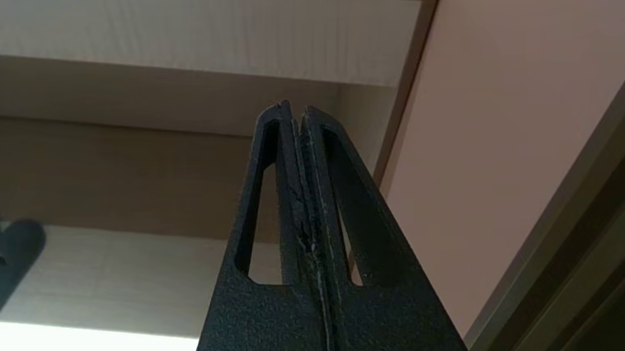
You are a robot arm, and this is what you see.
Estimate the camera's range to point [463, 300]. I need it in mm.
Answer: Close to 555 millimetres.
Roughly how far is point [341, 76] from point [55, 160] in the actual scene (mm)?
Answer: I'd say 967 millimetres.
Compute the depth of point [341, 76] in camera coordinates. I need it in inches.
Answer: I'd say 31.8 inches.
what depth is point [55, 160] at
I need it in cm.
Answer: It's about 141.3 centimetres away.
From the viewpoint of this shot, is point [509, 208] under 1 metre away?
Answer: Yes
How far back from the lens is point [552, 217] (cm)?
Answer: 36.7 centimetres, roughly.
